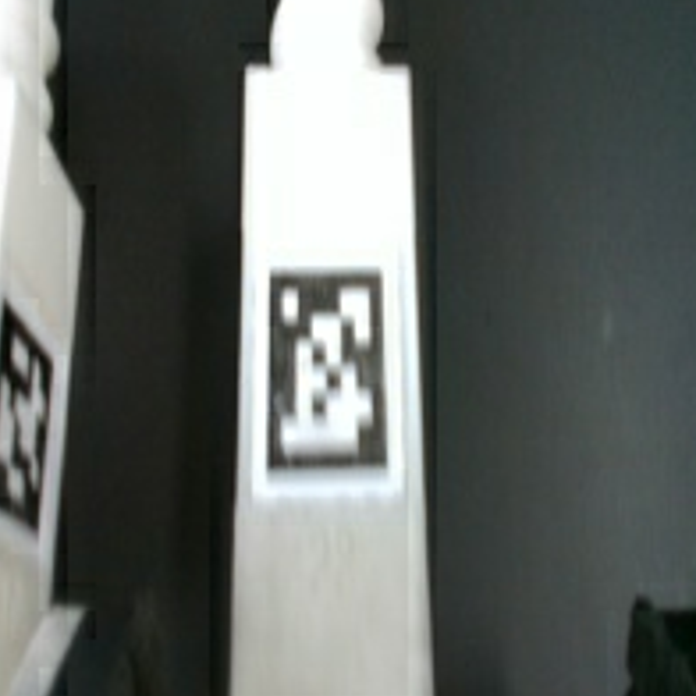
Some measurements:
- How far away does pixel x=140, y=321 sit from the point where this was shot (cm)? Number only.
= 12.4
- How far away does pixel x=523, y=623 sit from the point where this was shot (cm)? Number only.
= 11.6
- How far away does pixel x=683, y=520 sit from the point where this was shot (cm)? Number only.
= 12.1
